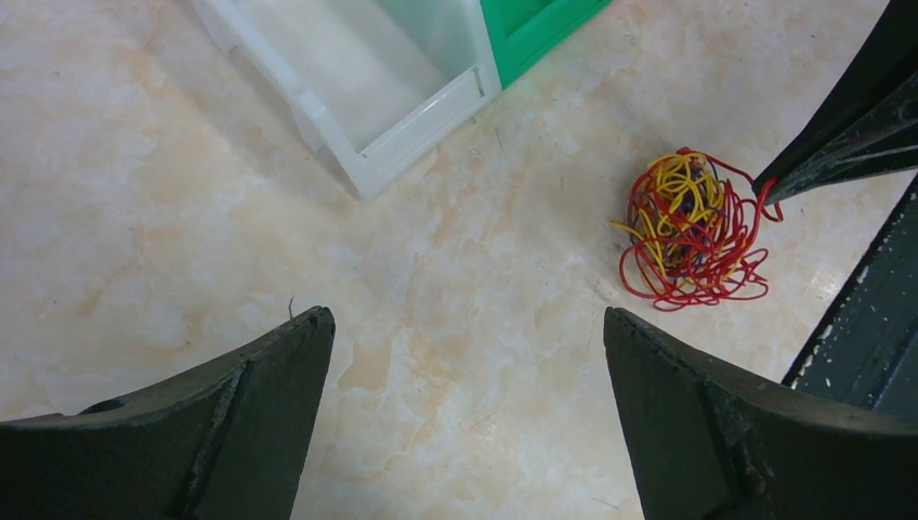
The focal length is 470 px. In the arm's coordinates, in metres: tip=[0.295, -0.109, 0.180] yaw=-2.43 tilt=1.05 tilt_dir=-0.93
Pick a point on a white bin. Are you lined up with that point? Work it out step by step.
White bin: at (377, 65)
Going straight down, the gripper lands at: (436, 333)
Error right in the picture ~ -0.046 m
Error up in the picture ~ 0.187 m
Picture right, in the arm's axes = (cos(yaw), sin(yaw)) = (cos(-2.43), sin(-2.43)) = (-0.757, -0.653)
Picture up, in the arm's axes = (-sin(yaw), cos(yaw)) = (0.653, -0.757)
Move = error right * picture right + error up * picture up = -0.046 * (-0.757, -0.653) + 0.187 * (0.653, -0.757) = (0.157, -0.112) m
New position = tip + move = (0.295, -0.109) + (0.157, -0.112) = (0.452, -0.221) m
Distance to move = sqrt(0.157**2 + (-0.112)**2) = 0.193 m
Lined up (within 0.02 m)? 0.193 >= 0.02, so no
